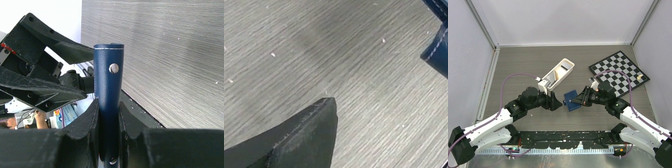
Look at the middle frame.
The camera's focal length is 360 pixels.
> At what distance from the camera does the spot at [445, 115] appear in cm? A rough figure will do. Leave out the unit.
33
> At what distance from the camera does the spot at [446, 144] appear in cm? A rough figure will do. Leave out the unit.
33
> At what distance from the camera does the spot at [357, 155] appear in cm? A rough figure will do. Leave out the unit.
30
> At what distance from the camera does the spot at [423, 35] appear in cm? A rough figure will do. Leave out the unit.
33
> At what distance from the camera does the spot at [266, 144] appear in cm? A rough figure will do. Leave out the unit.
10
